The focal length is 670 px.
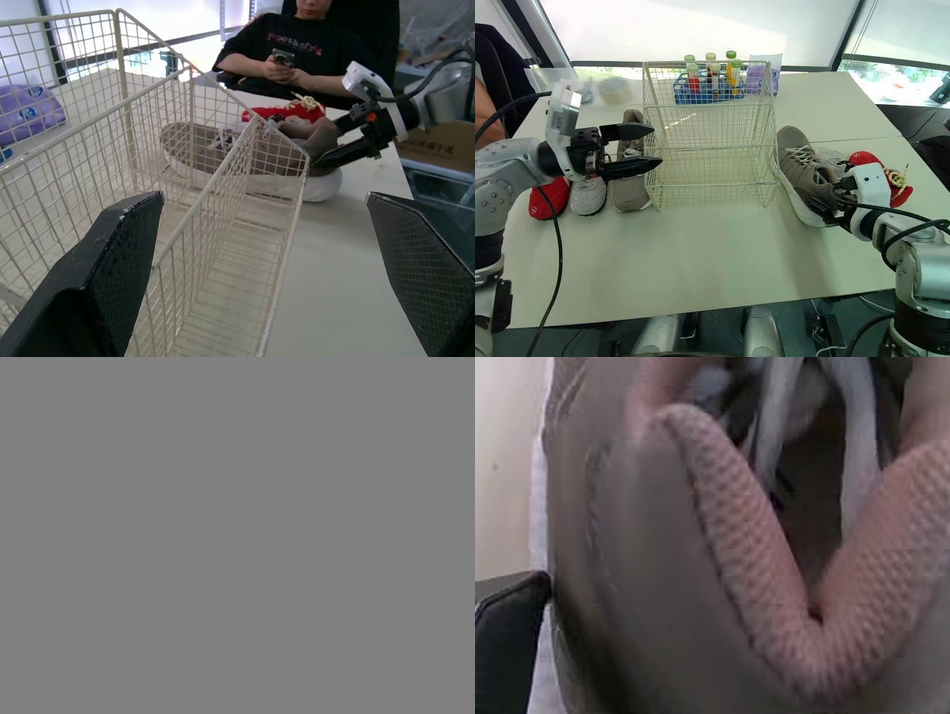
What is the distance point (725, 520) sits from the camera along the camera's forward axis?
60 mm

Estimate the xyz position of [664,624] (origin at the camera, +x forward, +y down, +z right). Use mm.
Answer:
(65, 9, -5)

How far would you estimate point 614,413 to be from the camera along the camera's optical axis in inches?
2.93

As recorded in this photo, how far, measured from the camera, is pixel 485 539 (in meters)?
0.17

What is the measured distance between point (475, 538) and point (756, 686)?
0.13 metres

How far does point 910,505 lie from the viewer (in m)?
0.06

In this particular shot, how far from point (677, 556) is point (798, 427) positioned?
3.3 centimetres

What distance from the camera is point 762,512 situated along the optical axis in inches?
2.48

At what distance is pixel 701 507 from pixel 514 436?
14.1cm

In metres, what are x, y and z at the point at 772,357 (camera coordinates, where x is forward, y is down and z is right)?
(0.082, -0.022, 0.007)

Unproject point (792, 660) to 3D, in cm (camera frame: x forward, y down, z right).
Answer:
(5.9, 1.1, 0.7)

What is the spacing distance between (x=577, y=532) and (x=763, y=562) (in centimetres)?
2.9

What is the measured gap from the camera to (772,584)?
0.198ft

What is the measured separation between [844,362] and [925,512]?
31mm

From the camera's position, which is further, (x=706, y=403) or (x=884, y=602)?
(x=706, y=403)

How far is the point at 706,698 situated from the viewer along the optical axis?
0.06 meters

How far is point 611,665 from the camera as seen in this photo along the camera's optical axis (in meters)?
0.08

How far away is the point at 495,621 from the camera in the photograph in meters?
0.08

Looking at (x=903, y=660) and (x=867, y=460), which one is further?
(x=867, y=460)

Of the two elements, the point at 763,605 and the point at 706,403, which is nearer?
the point at 763,605
